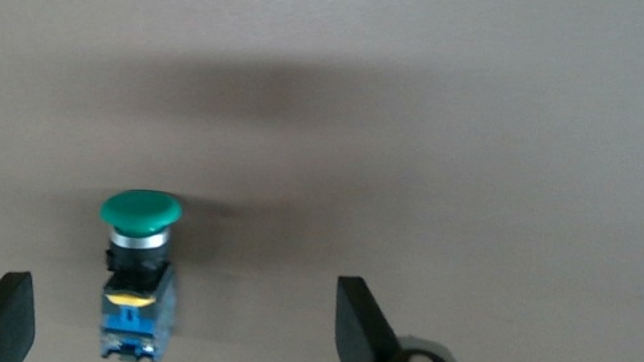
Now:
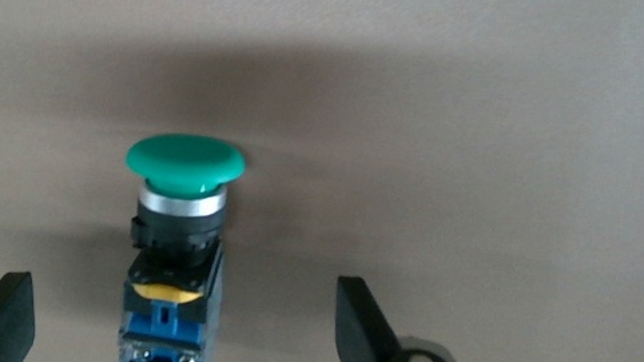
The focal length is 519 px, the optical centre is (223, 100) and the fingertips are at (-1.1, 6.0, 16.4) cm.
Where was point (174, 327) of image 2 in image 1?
[136, 323]
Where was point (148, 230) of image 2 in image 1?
[116, 259]
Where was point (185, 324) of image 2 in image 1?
[143, 321]
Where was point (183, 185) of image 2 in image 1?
[138, 229]
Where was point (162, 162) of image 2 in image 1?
[124, 214]
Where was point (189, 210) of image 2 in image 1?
[143, 244]
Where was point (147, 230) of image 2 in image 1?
[116, 259]
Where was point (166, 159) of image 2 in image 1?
[126, 212]
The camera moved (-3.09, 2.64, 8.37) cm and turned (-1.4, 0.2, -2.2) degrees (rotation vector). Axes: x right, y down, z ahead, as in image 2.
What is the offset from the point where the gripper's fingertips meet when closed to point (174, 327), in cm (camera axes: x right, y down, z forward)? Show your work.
Same point in image 1: (136, 323)
Lens distortion: small
With the camera's turn undone = (136, 323) rotated by (1.4, -0.2, 2.2) degrees = (127, 305)
Shift in x = 127 − 174 = -47 px
Pixels from centre = 127 − 223 = -96 px
Depth = (focal length × move right − pixels from centre × move ahead) ÷ shift = (519 × (-3.09) − (-96) × 8.37) ÷ (-47) = (-1603.71 − (-803.52)) ÷ (-47) = -800.19 ÷ (-47) = 17.0 cm
Right of the camera = (x − centre x) × depth ÷ focal length = (174 − 223) × 17.0 ÷ 519 = -1.6 cm
Down from the camera = (y − centre y) × depth ÷ focal length = (327 − 100) × 17.0 ÷ 519 = 7.4 cm
From the fingertips = (right, down, depth) − fingertips = (-1.6, 7.4, 17.0) − (-1.1, 6.0, 16.4) = (-0.5, 1.4, 0.6) cm
Between the fingers? maybe
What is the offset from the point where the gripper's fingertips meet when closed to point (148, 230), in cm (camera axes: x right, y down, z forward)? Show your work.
Same point in image 1: (116, 259)
Lens distortion: small
With the camera's turn undone = (116, 259) rotated by (1.4, -0.2, 2.2) degrees = (109, 241)
Shift in x = 109 − 148 = -39 px
Pixels from centre = 109 − 223 = -114 px
Depth = (focal length × move right − pixels from centre × move ahead) ÷ shift = (519 × (-3.09) − (-114) × 8.37) ÷ (-39) = (-1603.71 − (-954.18)) ÷ (-39) = -649.53 ÷ (-39) = 16.7 cm
Right of the camera = (x − centre x) × depth ÷ focal length = (148 − 223) × 16.7 ÷ 519 = -2.4 cm
Down from the camera = (y − centre y) × depth ÷ focal length = (230 − 100) × 16.7 ÷ 519 = 4.2 cm
From the fingertips = (right, down, depth) − fingertips = (-2.4, 4.2, 16.7) − (-1.1, 6.0, 16.4) = (-1.3, -1.8, 0.3) cm
Between the fingers? maybe
